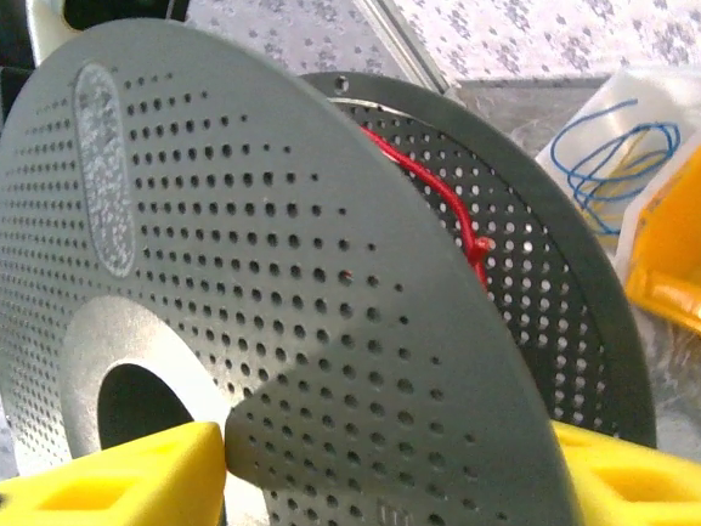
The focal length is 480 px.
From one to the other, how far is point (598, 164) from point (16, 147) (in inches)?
17.38

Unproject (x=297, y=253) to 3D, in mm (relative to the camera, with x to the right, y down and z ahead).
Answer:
(-8, -1, 71)

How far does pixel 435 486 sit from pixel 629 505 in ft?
0.082

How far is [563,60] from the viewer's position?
58.0 centimetres

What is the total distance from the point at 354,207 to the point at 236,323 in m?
0.032

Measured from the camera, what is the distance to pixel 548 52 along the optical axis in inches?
23.14

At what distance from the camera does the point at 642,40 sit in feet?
1.567

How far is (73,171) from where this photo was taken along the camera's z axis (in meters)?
0.106

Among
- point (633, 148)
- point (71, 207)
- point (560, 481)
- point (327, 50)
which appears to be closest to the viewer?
point (560, 481)

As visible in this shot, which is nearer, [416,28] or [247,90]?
[247,90]

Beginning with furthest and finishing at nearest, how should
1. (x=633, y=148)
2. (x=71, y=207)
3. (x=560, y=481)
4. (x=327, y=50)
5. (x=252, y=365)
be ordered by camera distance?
(x=327, y=50) > (x=633, y=148) > (x=71, y=207) > (x=252, y=365) > (x=560, y=481)

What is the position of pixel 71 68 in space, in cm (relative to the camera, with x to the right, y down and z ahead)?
(-5.8, -4.0, 9.9)

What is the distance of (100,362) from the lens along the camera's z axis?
0.371 ft

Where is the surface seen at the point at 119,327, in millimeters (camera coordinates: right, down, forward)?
(-50, 14, 104)

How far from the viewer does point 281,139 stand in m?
0.069

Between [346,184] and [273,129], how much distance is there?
15mm

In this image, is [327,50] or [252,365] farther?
[327,50]

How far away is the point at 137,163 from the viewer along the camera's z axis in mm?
92

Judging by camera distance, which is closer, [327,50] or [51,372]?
[51,372]

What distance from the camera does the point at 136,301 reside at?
0.098 m

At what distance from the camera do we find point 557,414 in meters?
0.130

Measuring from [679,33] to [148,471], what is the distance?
1.858 feet
